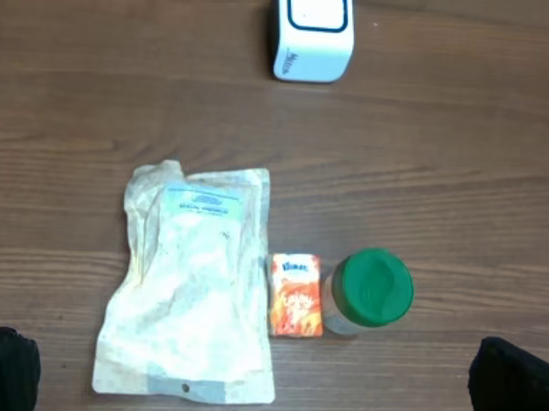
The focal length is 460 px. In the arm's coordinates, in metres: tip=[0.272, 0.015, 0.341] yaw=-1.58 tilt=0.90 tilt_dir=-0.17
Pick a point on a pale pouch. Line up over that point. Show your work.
Pale pouch: pixel (183, 346)
Spot straight below the gripper: (169, 391)
Gap right in the image ~ 0.009 m
Gap up in the image ~ 0.037 m
Image right, in the arm's axes = (cos(yaw), sin(yaw)) = (cos(-1.58), sin(-1.58)) = (-0.009, -1.000)
Image up, in the arm's axes = (-sin(yaw), cos(yaw)) = (1.000, -0.009)
Move = gap right * image right + gap up * image up = 0.009 * (-0.009, -1.000) + 0.037 * (1.000, -0.009) = (0.037, -0.009) m
New position = tip + move = (0.272, 0.015) + (0.037, -0.009) = (0.309, 0.006) m
Distance to move = sqrt(0.037**2 + (-0.009)**2) = 0.038 m
Lined up before the move (within 0.02 m)? 0.038 >= 0.02, so no
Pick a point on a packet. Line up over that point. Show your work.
Packet: pixel (294, 267)
Spot straight below the gripper: (169, 391)
Gap right in the image ~ 0.108 m
Gap up in the image ~ 0.111 m
Image right, in the arm's axes = (cos(yaw), sin(yaw)) = (cos(-1.58), sin(-1.58)) = (-0.009, -1.000)
Image up, in the arm's axes = (-sin(yaw), cos(yaw)) = (1.000, -0.009)
Move = gap right * image right + gap up * image up = 0.108 * (-0.009, -1.000) + 0.111 * (1.000, -0.009) = (0.110, -0.109) m
New position = tip + move = (0.272, 0.015) + (0.110, -0.109) = (0.382, -0.094) m
Distance to move = sqrt(0.110**2 + (-0.109)**2) = 0.155 m
Lined up before the move (within 0.02 m)? 0.155 >= 0.02, so no
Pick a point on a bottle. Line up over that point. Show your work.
Bottle: pixel (367, 290)
Spot straight below the gripper: (169, 391)
Gap right in the image ~ 0.156 m
Gap up in the image ~ 0.080 m
Image right, in the arm's axes = (cos(yaw), sin(yaw)) = (cos(-1.58), sin(-1.58)) = (-0.009, -1.000)
Image up, in the arm's axes = (-sin(yaw), cos(yaw)) = (1.000, -0.009)
Move = gap right * image right + gap up * image up = 0.156 * (-0.009, -1.000) + 0.080 * (1.000, -0.009) = (0.079, -0.157) m
New position = tip + move = (0.272, 0.015) + (0.079, -0.157) = (0.351, -0.142) m
Distance to move = sqrt(0.079**2 + (-0.157)**2) = 0.176 m
Lined up before the move (within 0.02 m)? 0.176 >= 0.02, so no
